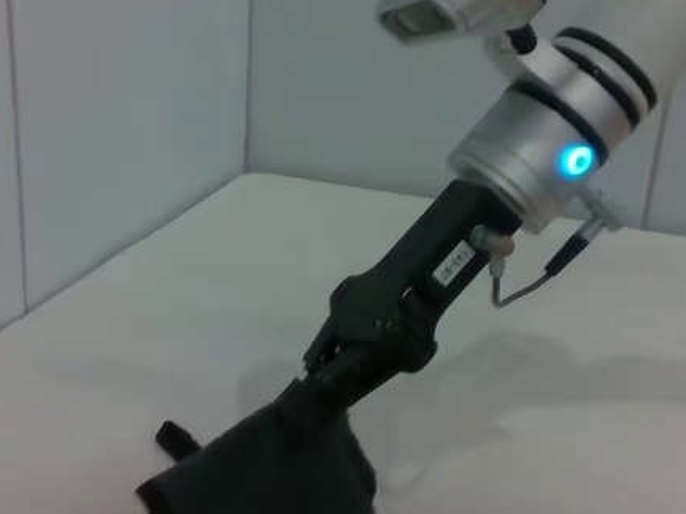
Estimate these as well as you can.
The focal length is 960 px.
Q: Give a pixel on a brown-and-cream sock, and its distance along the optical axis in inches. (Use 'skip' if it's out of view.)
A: skip
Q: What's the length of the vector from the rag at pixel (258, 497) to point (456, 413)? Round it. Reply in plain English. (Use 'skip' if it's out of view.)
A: The distance is about 7 inches.
